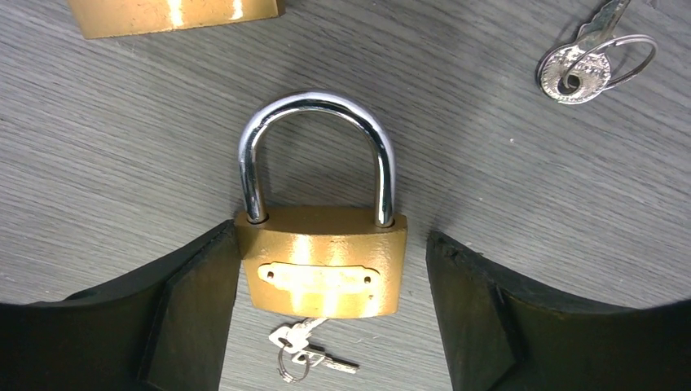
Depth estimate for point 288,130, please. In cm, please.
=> about 12.5 centimetres
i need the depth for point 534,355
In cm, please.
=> about 7.0 centimetres
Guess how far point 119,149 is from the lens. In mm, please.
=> about 132 millimetres
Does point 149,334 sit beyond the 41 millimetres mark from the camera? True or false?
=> true
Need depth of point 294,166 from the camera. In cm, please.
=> about 13.4 centimetres
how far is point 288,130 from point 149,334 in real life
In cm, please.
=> about 7.6 centimetres
